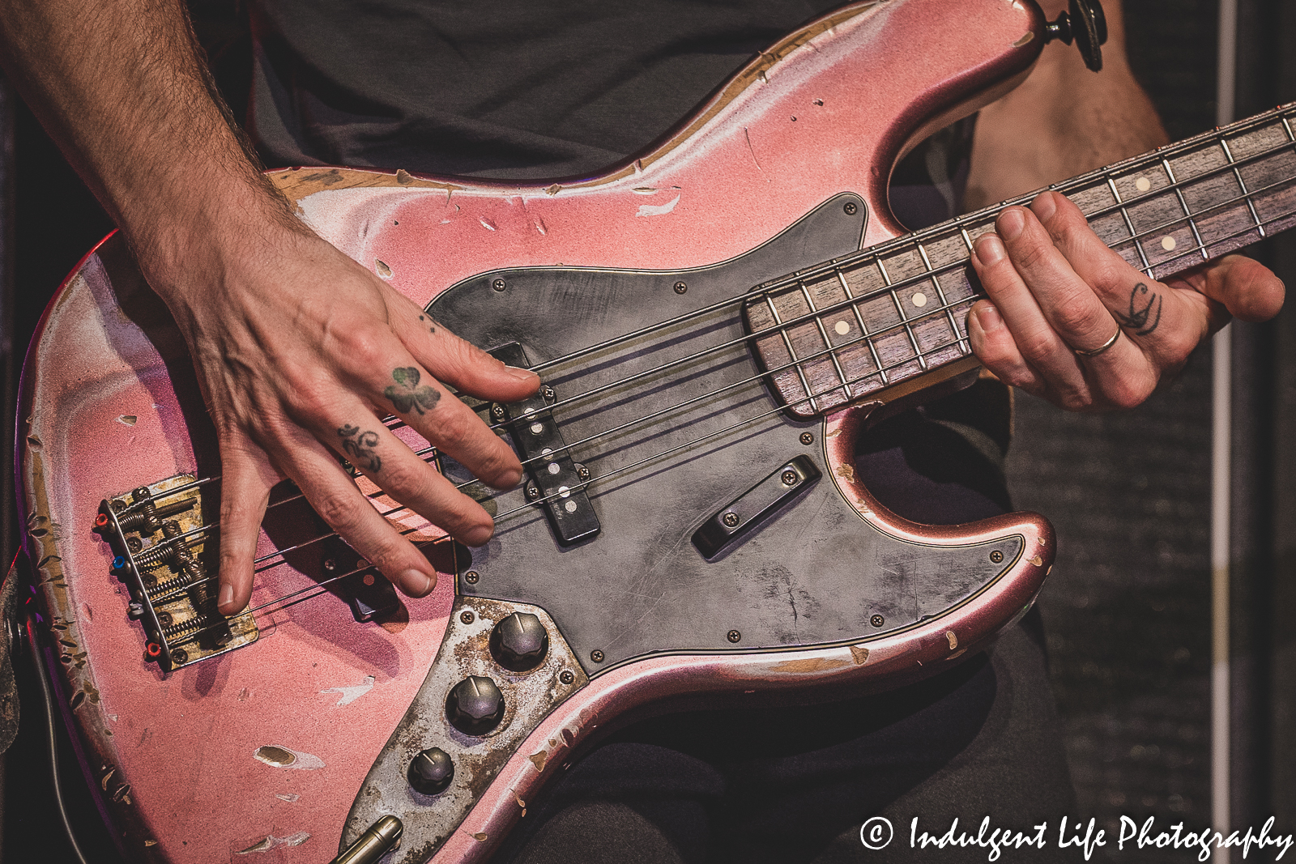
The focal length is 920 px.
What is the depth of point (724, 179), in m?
0.46
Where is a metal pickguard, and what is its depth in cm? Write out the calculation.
Pixel: (693, 481)
Opposite edges: (496, 274), (854, 641)
Apparent span = √((854 − 496)² + (641 − 274)²) = 513 px
True span ≈ 24.0 cm
Depth = focal length × true span ÷ apparent span = 920 × 24.0 ÷ 513 = 43.0 cm
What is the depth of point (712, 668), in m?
0.41
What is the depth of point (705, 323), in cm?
44.6
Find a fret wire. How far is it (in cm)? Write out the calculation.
Pixel: (826, 341)
Opposite edges: (803, 283), (849, 399)
Apparent span = √((849 − 803)² + (399 − 283)²) = 125 px
True span ≈ 6.1 cm
Depth = focal length × true span ÷ apparent span = 920 × 6.1 ÷ 125 = 44.9 cm
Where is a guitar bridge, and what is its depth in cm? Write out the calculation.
Pixel: (168, 572)
Opposite edges: (138, 490), (202, 658)
Apparent span = √((202 − 138)² + (658 − 490)²) = 180 px
True span ≈ 7.6 cm
Depth = focal length × true span ÷ apparent span = 920 × 7.6 ÷ 180 = 38.8 cm
